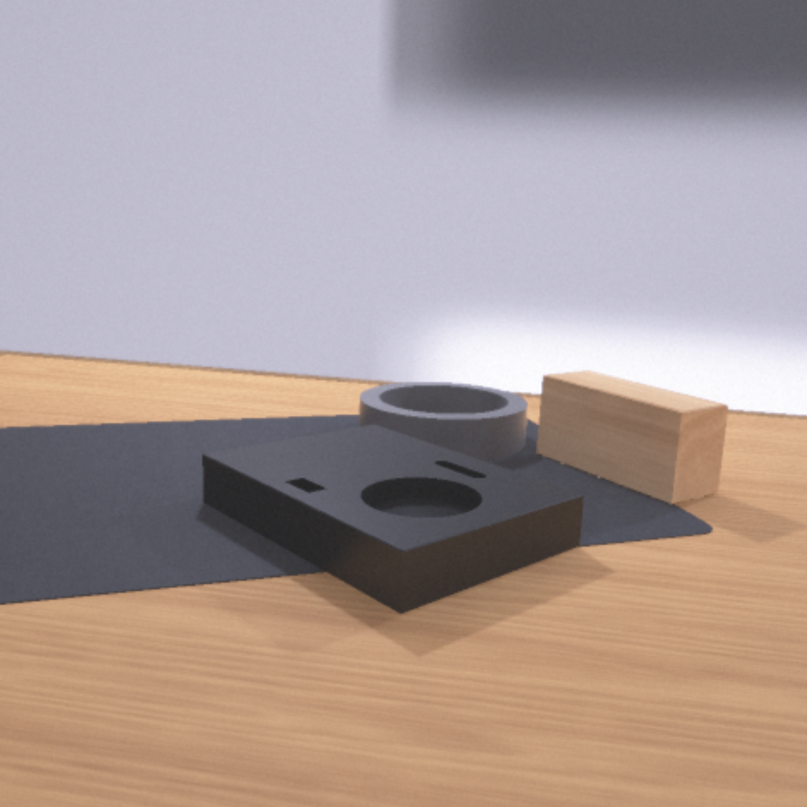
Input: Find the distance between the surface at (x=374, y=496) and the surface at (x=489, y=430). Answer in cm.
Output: 13 centimeters
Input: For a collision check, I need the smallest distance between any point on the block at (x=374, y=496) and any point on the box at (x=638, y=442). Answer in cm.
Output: 8 centimeters
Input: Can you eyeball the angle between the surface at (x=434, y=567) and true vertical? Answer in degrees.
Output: 0 degrees
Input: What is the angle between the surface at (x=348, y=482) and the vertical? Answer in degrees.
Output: 90 degrees
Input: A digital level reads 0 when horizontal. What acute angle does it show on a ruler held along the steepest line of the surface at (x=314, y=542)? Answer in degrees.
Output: 90 degrees
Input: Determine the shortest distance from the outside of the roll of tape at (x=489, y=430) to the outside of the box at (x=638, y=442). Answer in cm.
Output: 1 centimeter
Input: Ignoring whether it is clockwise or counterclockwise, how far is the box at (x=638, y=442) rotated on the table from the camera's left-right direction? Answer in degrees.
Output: 57 degrees
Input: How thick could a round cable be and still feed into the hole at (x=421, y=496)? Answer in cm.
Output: 5 centimeters
